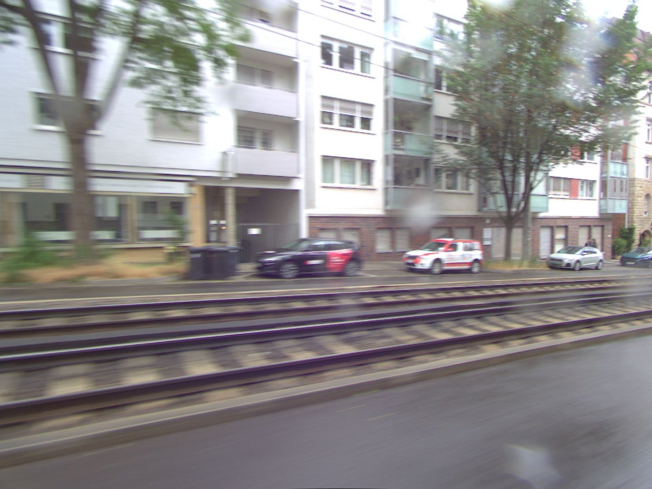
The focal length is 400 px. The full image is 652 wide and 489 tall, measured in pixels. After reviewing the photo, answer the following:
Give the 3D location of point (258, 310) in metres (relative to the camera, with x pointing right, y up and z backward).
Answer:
(-1.25, -1.18, -7.48)

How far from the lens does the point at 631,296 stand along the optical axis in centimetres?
1129

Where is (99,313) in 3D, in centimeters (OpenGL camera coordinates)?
(-408, -119, -739)

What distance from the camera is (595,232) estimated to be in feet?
109

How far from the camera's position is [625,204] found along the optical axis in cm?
3568

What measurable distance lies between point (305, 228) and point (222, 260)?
277 inches

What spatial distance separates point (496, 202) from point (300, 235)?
11.0 meters

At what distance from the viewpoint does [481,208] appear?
2605 centimetres

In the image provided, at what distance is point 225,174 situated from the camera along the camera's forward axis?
1775cm

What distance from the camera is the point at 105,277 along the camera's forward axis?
11.8m

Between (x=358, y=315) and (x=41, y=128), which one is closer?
(x=358, y=315)

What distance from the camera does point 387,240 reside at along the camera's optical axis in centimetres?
2259

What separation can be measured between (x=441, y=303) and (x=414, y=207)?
15312 mm

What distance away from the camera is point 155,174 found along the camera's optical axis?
54.0ft

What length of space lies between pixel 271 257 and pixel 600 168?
31.2 meters

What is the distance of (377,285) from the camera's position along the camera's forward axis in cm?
1144

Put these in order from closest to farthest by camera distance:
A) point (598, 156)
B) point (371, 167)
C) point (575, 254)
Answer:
point (371, 167) → point (575, 254) → point (598, 156)

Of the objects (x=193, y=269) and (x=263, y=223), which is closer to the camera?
(x=193, y=269)

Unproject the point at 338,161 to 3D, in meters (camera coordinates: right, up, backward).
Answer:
(0.66, 4.23, -21.23)

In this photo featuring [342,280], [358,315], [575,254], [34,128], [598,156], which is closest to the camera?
[358,315]

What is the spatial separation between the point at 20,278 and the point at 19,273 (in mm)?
134

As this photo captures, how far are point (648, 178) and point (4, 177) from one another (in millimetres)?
47460
